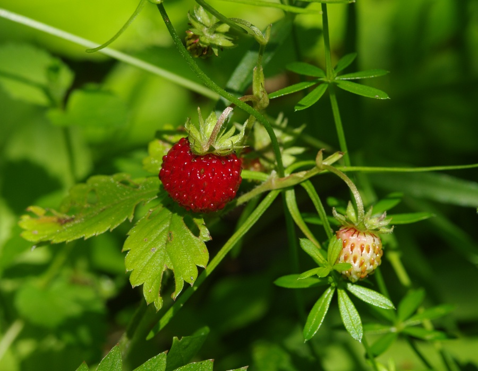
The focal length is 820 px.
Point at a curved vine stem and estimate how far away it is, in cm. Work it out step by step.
Pixel: (222, 91)
Edges: (157, 5), (283, 175)
Span in pixels = sqrt((283 - 157)**2 + (175 - 5)**2) = 212 px
Physical span ~ 3.2 cm
Distance from the camera = focal length * physical span / span in pixels = 820 * 3.2 / 212 = 12.4 cm
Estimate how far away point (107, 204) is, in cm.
14.7
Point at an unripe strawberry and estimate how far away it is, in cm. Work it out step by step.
Pixel: (361, 241)
Edges: (358, 280), (362, 209)
Span in pixels = sqrt((362 - 358)**2 + (280 - 209)**2) = 71 px
Physical span ~ 1.1 cm
Distance from the camera = focal length * physical span / span in pixels = 820 * 1.1 / 71 = 12.7 cm
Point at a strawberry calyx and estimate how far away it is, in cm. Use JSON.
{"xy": [214, 134], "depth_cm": 13.0}
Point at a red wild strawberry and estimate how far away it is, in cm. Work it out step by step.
Pixel: (204, 166)
Edges: (188, 209), (228, 107)
Span in pixels = sqrt((228 - 188)**2 + (209 - 107)**2) = 110 px
Physical span ~ 1.8 cm
Distance from the camera = focal length * physical span / span in pixels = 820 * 1.8 / 110 = 13.4 cm
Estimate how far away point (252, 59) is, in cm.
15.6
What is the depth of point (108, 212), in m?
0.145
